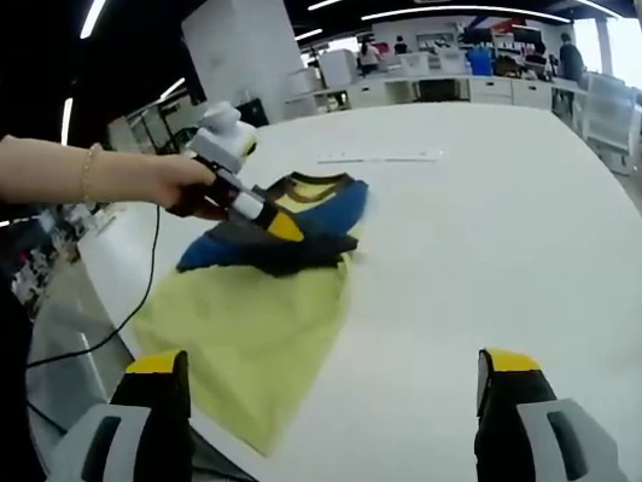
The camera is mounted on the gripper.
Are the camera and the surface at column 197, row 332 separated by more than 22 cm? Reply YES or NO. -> YES
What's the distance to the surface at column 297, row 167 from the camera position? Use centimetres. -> 64.5
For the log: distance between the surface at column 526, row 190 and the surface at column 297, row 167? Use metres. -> 0.529
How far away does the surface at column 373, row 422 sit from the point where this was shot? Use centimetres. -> 16.5
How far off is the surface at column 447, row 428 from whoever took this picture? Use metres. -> 0.139
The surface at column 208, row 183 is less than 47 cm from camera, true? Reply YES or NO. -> YES
